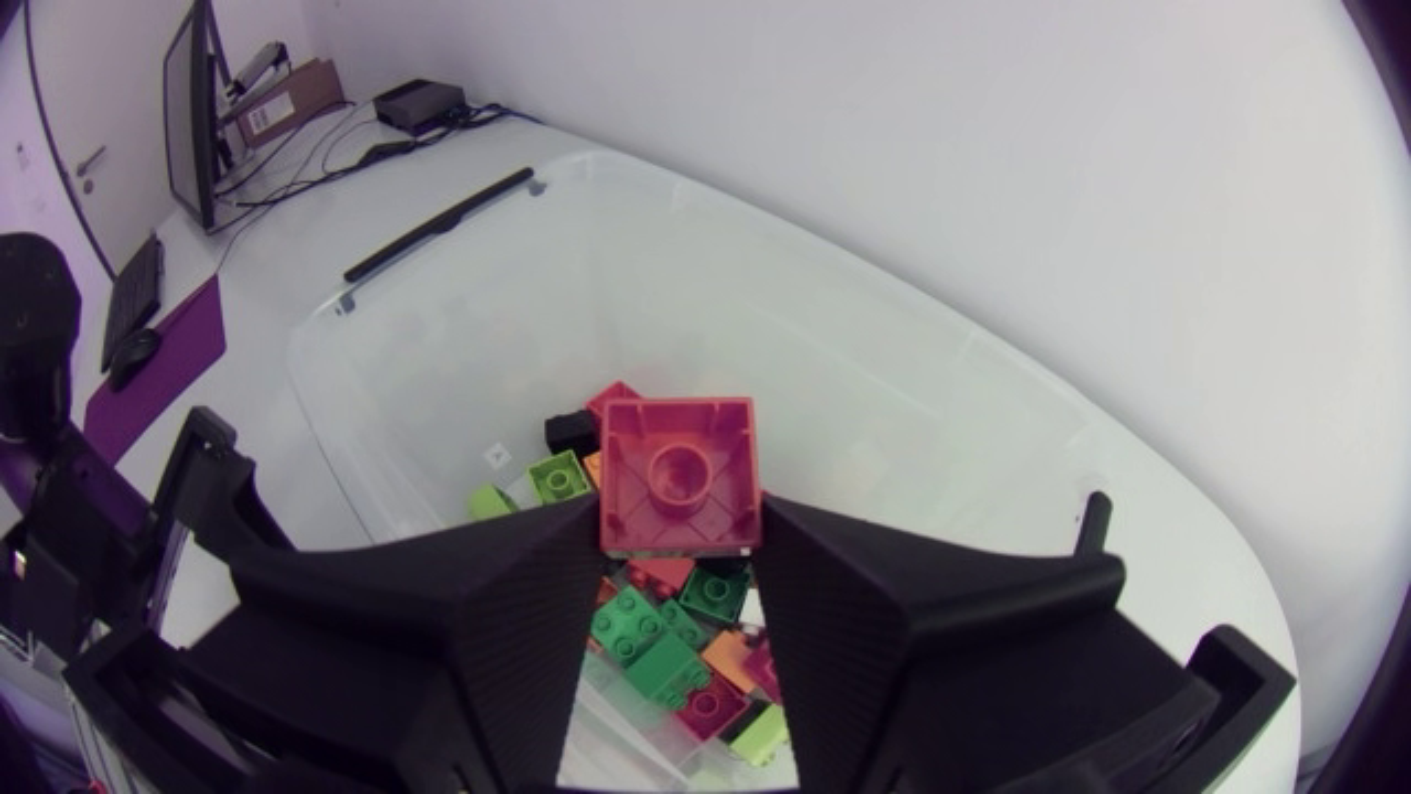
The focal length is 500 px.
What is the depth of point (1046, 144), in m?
0.292
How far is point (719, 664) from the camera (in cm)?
21.5
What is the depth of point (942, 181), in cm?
38.2
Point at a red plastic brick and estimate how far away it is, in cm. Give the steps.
Position in the image: (677, 442)
Edge pixels: (678, 401), (680, 555)
Apparent size = √((680 - 678)² + (555 - 401)²) = 154 px
Physical size ≈ 3.2 cm
Distance from the camera = focal length × physical size / apparent size = 500 × 3.2 / 154 = 10.4 cm
